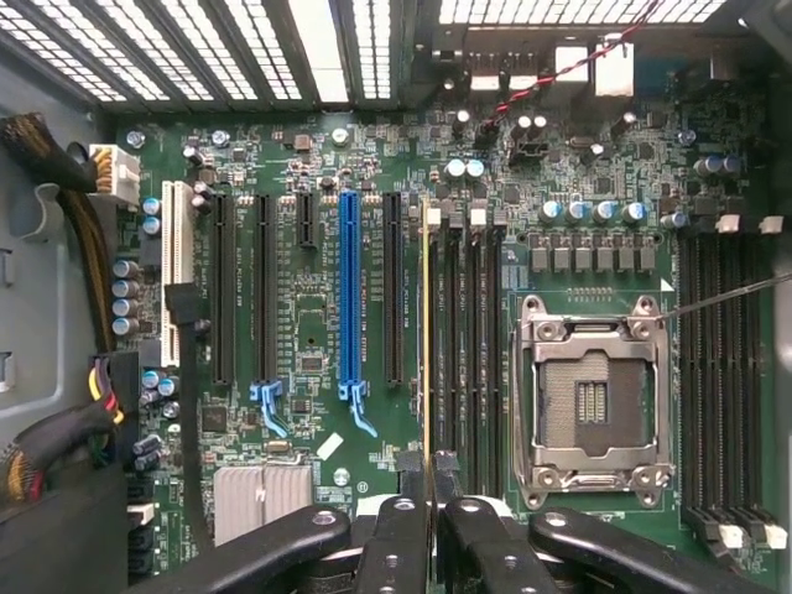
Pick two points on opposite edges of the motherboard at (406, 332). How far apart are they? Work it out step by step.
Real size ≈ 31.8 cm
Edge pixels: (123, 342), (771, 320)
Size in the image = √((771 - 123)² + (342 - 320)²) = 648 px
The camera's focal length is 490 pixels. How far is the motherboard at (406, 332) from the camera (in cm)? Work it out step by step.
Distance from the camera = focal length · real size / size in the image = 490 · 31.8 / 648 = 24.0 cm
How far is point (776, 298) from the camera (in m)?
0.238
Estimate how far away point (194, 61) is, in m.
0.190
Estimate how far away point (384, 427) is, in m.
0.235
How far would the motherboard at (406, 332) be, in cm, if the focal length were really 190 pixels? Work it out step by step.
Distance from the camera = focal length · real size / size in the image = 190 · 31.8 / 648 = 9.3 cm
